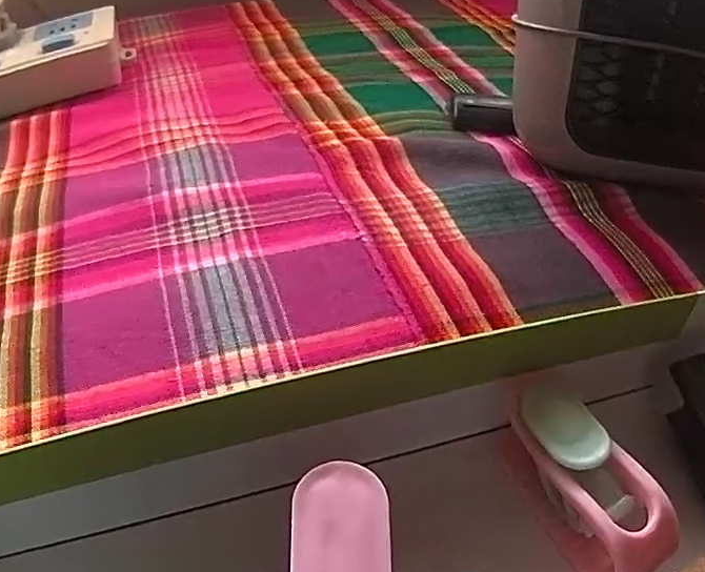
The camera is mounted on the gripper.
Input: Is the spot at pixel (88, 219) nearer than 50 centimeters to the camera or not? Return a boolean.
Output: True
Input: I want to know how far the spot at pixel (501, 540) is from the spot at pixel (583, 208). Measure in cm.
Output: 14.2
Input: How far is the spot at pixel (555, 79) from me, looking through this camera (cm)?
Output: 21.3
